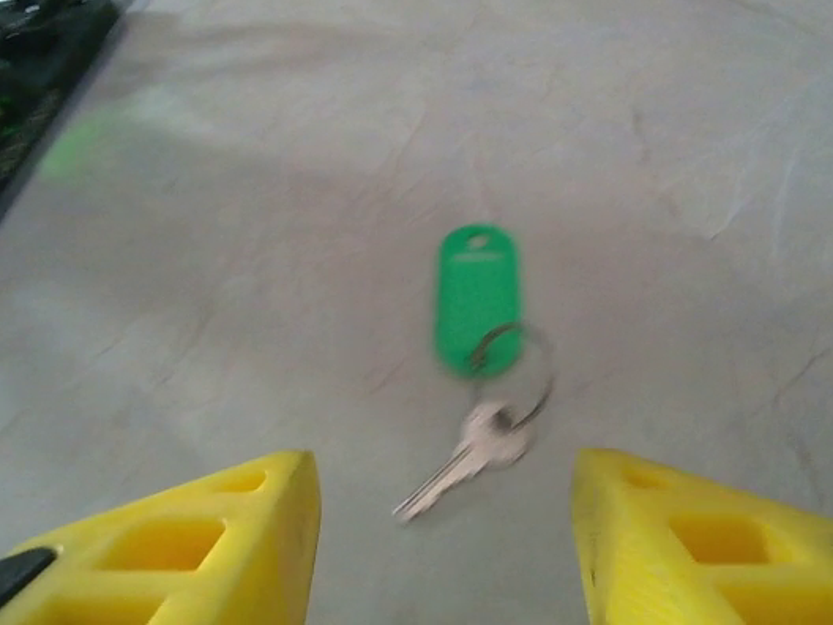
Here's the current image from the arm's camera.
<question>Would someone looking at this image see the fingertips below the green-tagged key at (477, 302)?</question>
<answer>Yes</answer>
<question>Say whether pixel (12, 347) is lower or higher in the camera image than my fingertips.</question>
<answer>Higher</answer>
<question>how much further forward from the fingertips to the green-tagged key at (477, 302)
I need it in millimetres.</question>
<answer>69 mm</answer>
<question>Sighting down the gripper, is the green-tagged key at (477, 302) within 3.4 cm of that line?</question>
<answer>Yes</answer>
